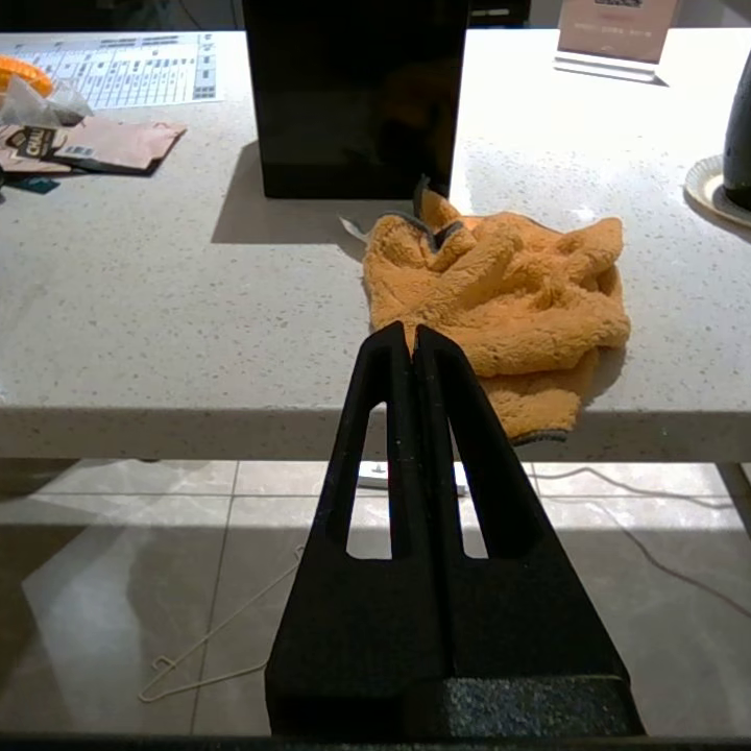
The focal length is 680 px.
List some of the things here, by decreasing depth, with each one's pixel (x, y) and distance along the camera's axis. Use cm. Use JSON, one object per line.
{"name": "black box", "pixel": [355, 99], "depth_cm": 43.8}
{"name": "orange cloth", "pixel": [532, 308], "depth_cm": 36.3}

